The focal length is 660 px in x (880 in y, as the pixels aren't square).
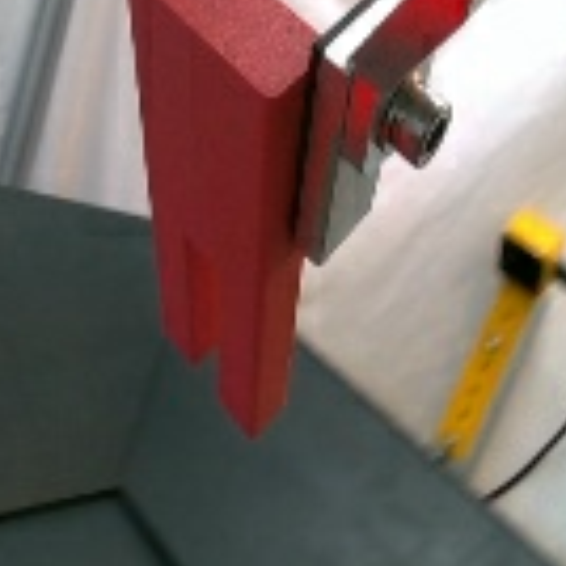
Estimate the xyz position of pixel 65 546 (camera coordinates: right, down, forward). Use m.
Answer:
(-0.175, 0.159, 0.516)

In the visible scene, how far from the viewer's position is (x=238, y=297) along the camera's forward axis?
14.6 cm

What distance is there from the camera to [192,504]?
0.581m

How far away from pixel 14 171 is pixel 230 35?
1009 mm

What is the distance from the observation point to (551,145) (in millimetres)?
640

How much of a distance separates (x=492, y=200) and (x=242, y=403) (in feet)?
1.766

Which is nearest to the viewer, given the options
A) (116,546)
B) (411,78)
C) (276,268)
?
(411,78)

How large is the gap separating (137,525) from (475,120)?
434 millimetres

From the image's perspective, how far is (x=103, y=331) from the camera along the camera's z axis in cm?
61.0

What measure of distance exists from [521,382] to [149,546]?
1.202 ft

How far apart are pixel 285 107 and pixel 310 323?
0.630 meters

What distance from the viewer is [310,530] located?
0.561m

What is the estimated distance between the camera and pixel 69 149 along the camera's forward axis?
3.340 ft

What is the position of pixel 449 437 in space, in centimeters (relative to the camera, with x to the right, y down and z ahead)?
(15.3, 10.8, 63.8)

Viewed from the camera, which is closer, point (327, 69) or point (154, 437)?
point (327, 69)

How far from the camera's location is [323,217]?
0.407ft

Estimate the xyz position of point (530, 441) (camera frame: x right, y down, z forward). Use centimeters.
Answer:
(22.9, 11.1, 64.8)

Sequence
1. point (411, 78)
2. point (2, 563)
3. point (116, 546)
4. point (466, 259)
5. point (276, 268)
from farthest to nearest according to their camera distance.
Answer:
point (466, 259) > point (116, 546) > point (2, 563) > point (276, 268) > point (411, 78)

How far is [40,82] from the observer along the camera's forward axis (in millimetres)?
1010

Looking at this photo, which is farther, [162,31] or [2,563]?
[2,563]

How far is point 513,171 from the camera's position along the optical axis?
65.3cm

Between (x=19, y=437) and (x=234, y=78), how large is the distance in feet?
1.537

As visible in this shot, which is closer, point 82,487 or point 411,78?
point 411,78
